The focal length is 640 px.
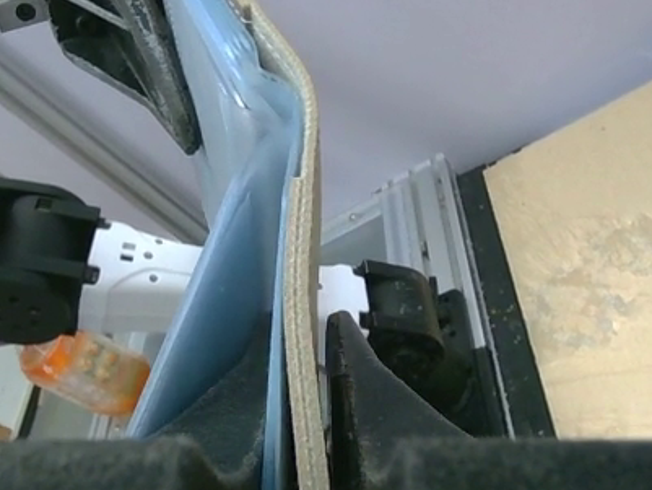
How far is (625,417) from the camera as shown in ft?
1.515

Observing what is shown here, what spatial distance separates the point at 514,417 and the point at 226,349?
453 mm

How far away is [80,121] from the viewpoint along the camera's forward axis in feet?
2.253

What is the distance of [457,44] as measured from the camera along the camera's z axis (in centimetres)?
63.7

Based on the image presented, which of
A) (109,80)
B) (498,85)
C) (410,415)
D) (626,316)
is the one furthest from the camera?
(498,85)

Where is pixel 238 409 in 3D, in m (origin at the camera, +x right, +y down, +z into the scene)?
(-0.012, 0.023, 0.087)

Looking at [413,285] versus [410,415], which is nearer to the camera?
[410,415]

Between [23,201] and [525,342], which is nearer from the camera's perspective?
[23,201]

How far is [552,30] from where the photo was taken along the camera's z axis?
622 millimetres

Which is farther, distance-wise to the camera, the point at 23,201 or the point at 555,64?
the point at 555,64

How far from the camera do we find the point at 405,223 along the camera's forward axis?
2.373 ft

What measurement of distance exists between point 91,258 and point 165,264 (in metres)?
0.046

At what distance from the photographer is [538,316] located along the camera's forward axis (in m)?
0.556

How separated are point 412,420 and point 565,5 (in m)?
0.616

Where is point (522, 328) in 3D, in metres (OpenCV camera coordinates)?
(0.172, 0.073, 0.561)

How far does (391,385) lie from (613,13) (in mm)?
623

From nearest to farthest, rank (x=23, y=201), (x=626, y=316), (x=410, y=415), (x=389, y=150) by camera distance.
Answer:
(x=410, y=415) → (x=23, y=201) → (x=626, y=316) → (x=389, y=150)

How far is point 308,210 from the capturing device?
10.6 cm

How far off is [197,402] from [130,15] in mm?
114

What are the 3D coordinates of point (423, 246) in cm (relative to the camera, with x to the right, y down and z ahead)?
(10.5, 0.2, 69.1)

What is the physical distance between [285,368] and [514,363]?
0.490 metres

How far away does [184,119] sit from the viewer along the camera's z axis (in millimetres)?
171

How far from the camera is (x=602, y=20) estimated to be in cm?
61.2
